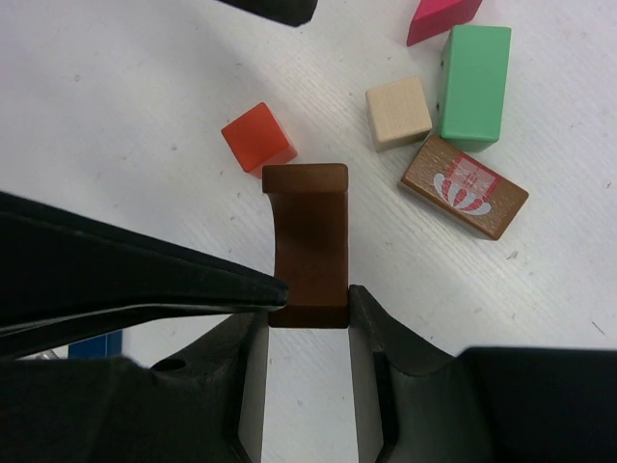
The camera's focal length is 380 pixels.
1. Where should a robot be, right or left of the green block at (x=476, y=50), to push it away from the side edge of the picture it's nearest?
right
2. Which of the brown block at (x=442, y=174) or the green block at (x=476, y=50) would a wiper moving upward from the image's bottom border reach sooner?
the brown block
